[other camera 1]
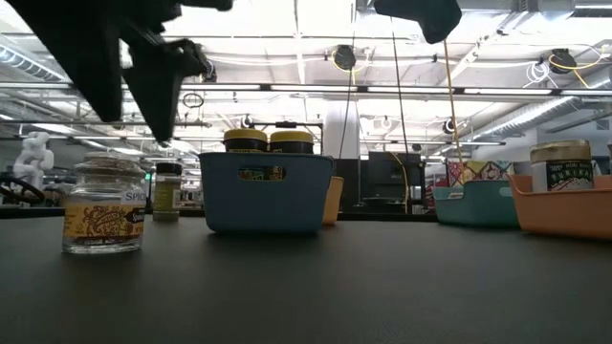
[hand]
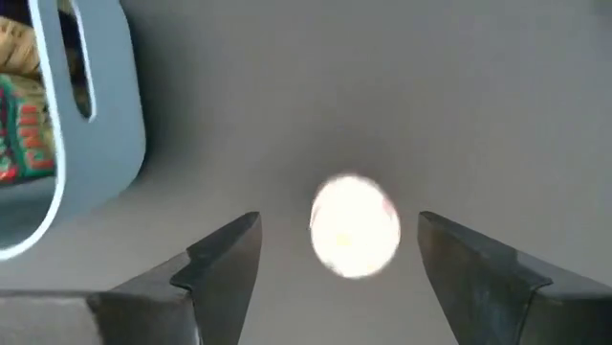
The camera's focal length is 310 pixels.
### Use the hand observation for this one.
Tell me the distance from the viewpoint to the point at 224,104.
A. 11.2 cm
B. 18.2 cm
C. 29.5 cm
B. 18.2 cm

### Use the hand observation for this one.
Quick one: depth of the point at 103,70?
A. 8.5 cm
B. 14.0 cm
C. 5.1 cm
B. 14.0 cm

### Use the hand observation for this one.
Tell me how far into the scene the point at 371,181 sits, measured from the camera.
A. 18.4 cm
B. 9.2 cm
A. 18.4 cm

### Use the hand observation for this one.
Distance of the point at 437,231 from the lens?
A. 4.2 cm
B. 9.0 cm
B. 9.0 cm

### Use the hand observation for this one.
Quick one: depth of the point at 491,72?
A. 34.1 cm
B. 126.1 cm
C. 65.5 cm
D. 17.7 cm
D. 17.7 cm

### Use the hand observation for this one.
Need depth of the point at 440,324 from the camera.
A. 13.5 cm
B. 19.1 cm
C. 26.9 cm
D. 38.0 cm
B. 19.1 cm

